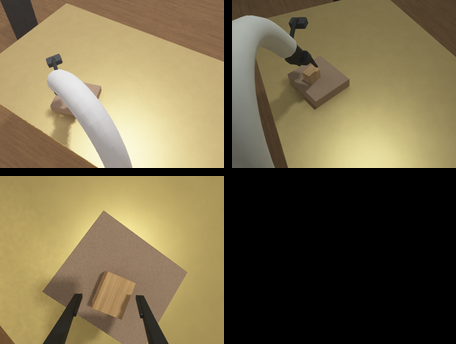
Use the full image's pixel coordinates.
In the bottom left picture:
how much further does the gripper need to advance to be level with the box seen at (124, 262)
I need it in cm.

7.8 cm

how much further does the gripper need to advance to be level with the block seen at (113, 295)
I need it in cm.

1.6 cm

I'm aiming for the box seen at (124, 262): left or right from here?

Right

